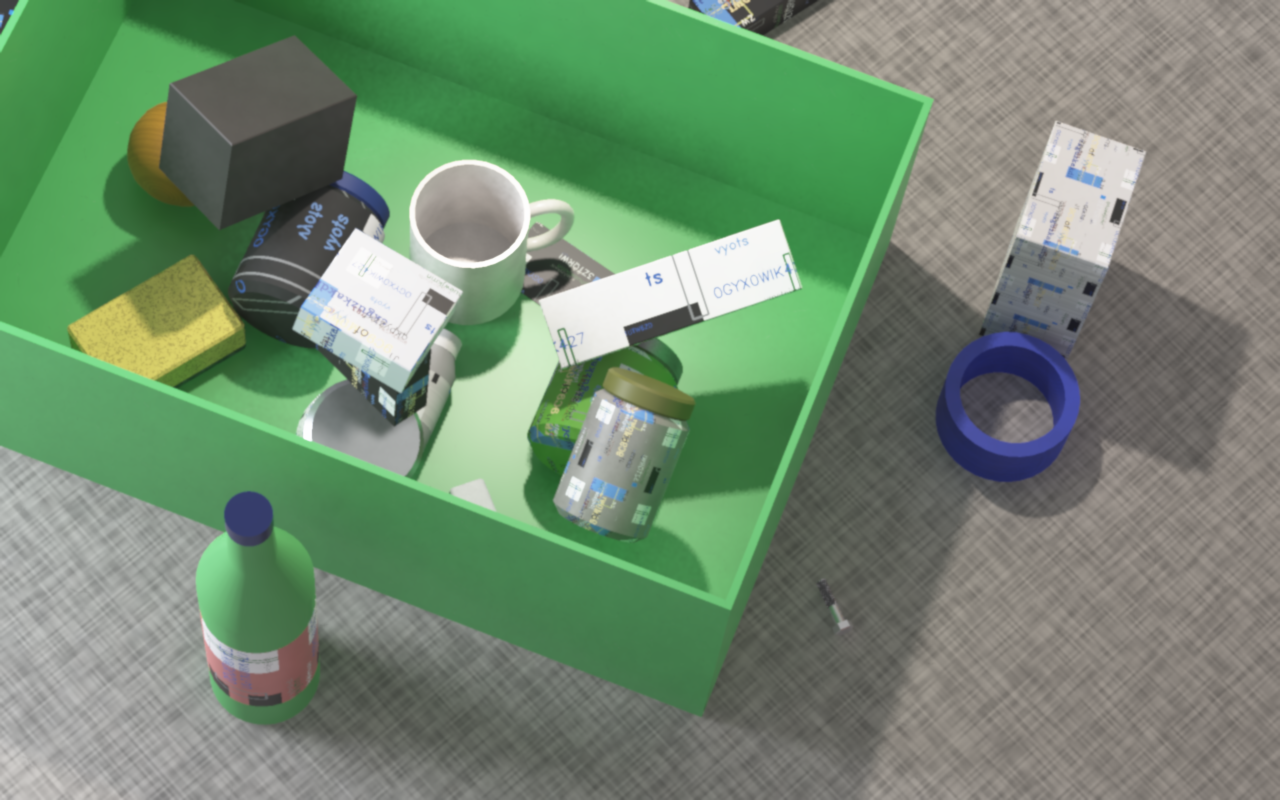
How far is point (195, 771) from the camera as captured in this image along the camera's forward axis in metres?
2.316

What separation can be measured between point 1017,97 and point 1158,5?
0.141 meters

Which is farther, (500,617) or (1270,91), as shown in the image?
(1270,91)

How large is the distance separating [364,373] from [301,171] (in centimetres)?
15.7

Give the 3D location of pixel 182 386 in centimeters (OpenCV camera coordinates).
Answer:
(-32.8, -1.0, 242.5)

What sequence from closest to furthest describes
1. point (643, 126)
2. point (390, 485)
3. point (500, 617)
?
1. point (390, 485)
2. point (500, 617)
3. point (643, 126)

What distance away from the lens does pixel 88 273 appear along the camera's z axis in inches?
96.66

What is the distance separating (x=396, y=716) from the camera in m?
2.341

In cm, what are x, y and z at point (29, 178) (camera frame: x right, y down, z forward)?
(-44.2, -16.0, 245.2)

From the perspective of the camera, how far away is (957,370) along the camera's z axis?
2.422 m

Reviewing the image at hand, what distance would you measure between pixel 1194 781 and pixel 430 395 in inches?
23.61

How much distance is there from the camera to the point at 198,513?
237.1cm

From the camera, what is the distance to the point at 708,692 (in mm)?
2308

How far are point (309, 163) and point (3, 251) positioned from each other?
10.14 inches

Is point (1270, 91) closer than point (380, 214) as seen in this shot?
No

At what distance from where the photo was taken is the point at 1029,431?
2459mm

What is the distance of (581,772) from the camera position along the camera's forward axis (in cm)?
233.4
